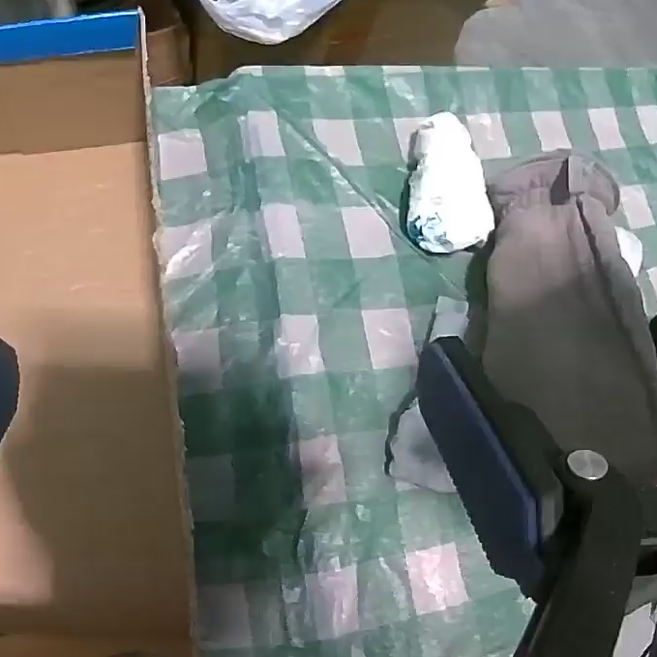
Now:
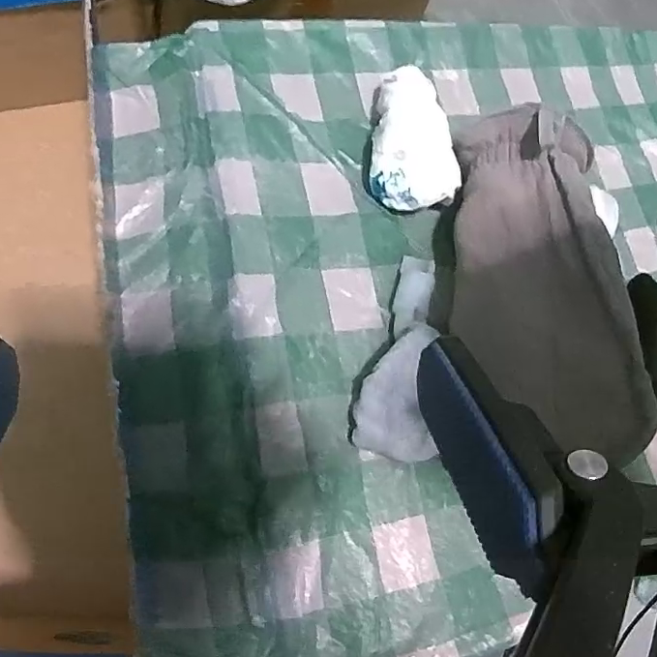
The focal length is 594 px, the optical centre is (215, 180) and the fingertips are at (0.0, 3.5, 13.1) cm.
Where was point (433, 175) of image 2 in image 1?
[468, 219]
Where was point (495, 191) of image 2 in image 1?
[527, 233]
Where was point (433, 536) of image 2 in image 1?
[462, 560]
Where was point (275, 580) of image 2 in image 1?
[313, 602]
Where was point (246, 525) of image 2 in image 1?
[287, 551]
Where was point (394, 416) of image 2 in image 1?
[430, 449]
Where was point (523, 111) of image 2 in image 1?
[554, 158]
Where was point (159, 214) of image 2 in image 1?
[207, 256]
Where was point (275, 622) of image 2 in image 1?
[313, 643]
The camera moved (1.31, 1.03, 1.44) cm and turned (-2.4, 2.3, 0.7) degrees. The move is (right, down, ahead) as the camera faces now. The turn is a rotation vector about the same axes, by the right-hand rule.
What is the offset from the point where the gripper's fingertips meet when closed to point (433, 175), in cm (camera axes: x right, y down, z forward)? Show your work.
In image 1: (468, 219)
Lens distortion: too large to triangulate
Estimated depth ≈ 32.2 cm
Right of the camera ≈ 12.4 cm
Down from the camera ≈ -0.3 cm
Offset = (right, down, depth) − fingertips = (12.4, -0.3, 32.2) − (0.0, 3.5, 13.1) = (12.4, -3.8, 19.1) cm
If I closed now, would that point be between the fingertips? no
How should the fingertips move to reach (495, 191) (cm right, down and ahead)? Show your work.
In image 1: (527, 233)
Lens distortion: too large to triangulate
Estimated depth ≈ 30.2 cm
Right of the camera ≈ 15.5 cm
Down from the camera ≈ 0.6 cm
Offset = (right, down, depth) − fingertips = (15.5, 0.6, 30.2) − (0.0, 3.5, 13.1) = (15.5, -2.9, 17.1) cm
If I closed now, would that point be between the fingertips? no
